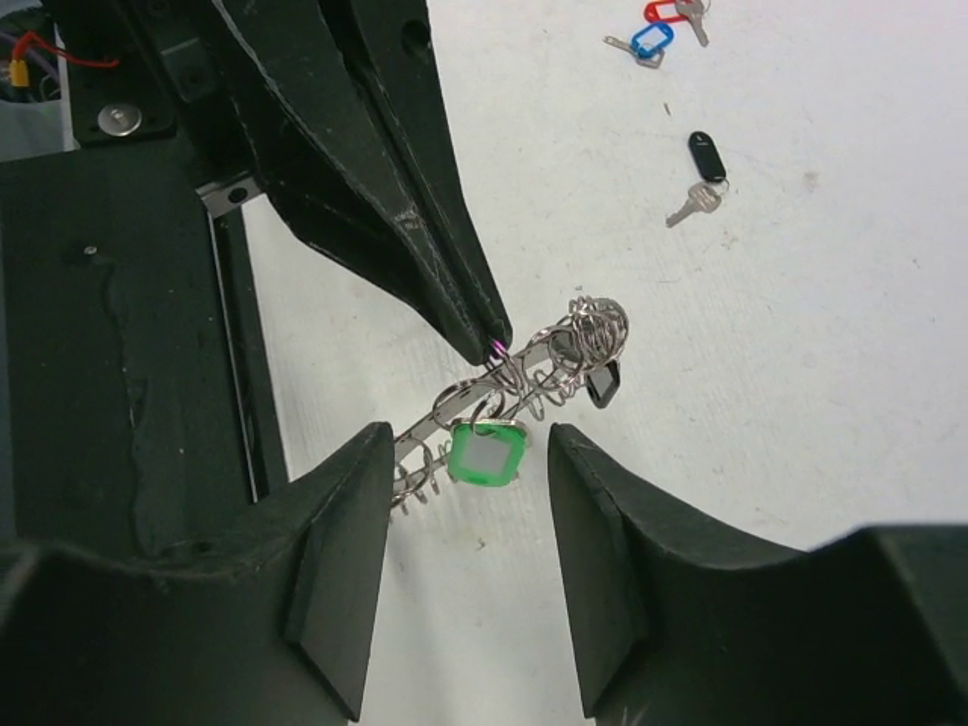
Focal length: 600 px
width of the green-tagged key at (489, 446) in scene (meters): 0.022
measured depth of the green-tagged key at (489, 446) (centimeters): 18.1
